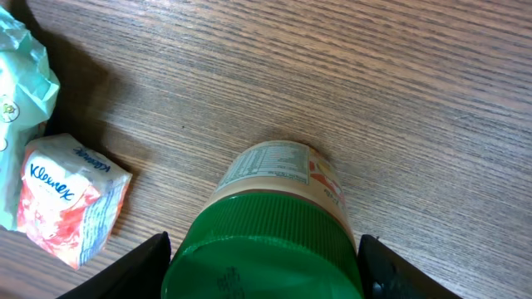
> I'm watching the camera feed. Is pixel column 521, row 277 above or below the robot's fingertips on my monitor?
In the photo, pixel column 521, row 277 is below the robot's fingertips.
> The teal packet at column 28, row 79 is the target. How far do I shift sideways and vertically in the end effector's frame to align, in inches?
In gripper coordinates, pointing the fingers straight at the teal packet at column 28, row 79 calls for a shift of 4 inches to the left and 2 inches up.
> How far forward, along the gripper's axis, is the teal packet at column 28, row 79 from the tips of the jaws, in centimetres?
Depth-wise, along the approach, the teal packet at column 28, row 79 lies in front of the fingers by 5 centimetres.
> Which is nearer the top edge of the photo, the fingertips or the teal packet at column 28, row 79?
The teal packet at column 28, row 79 is nearer the top of the photo than the fingertips.
